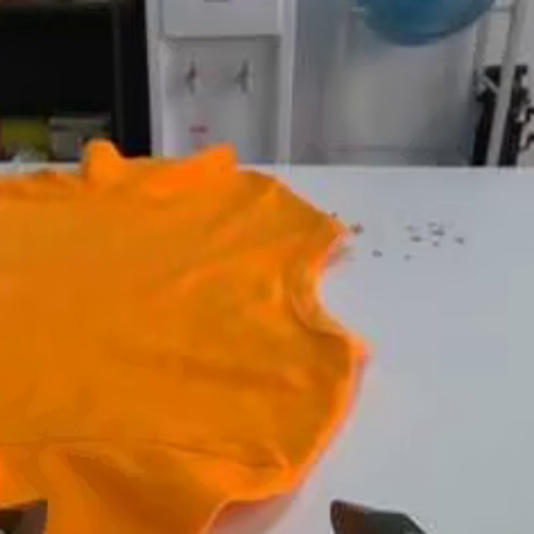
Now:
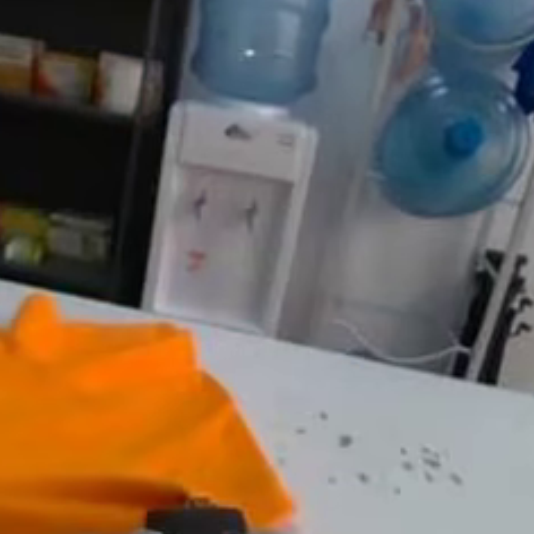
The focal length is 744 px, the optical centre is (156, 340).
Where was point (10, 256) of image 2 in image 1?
hidden
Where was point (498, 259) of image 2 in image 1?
[497, 73]
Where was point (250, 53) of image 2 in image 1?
out of view
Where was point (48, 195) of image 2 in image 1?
[42, 102]
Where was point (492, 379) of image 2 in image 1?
hidden
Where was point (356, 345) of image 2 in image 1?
hidden
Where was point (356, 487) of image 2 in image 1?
[374, 259]
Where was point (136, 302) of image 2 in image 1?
hidden
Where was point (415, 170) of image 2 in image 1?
out of view
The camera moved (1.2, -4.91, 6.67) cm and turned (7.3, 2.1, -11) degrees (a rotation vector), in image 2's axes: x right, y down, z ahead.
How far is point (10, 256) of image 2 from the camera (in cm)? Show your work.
Same point in image 1: hidden, so can't triangulate
Depth by eye ~ 176.4 cm
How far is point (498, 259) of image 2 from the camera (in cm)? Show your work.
Same point in image 1: (497, 73)
Lens distortion: small
Corrected for the turn = (497, 73) rotated by (-7.3, -2.1, 11) degrees = (488, 242)
Disparity in y = 242 - 259 = -17 px
Pixels from centre = 242 - 340 = -98 px
Depth = (focal length * move down - pixels from centre * move ahead) / disparity = (744 * (-4.91) - (-98) * 6.67) / (-17) = (-3653.04 - (-653.66)) / (-17) = -2999.38 / (-17) = 176.4 cm
